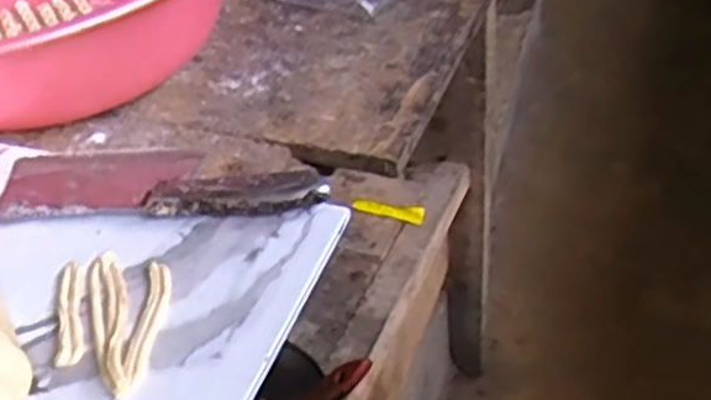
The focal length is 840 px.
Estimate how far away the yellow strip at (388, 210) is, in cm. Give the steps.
Endpoints: (351, 207), (424, 217)
Actual span ≈ 10.0 cm
Span in pixels = √((424 − 351)² + (217 − 207)²) = 74 px
Distance = focal length × actual span ÷ span in pixels = 840 × 10.0 ÷ 74 = 113.5 cm
